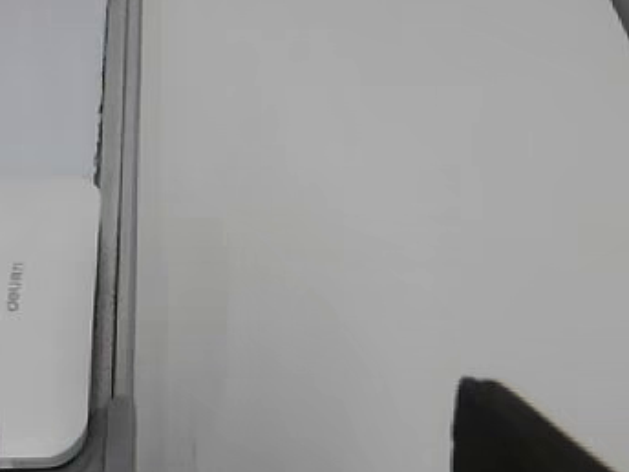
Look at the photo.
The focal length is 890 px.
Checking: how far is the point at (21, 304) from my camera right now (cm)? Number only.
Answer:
35
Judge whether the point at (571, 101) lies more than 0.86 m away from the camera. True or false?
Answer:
false
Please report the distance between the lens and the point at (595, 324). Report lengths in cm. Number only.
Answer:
42
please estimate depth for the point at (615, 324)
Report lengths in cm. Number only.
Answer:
42
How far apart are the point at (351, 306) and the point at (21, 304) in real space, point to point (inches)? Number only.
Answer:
6
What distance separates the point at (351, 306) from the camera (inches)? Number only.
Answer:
16
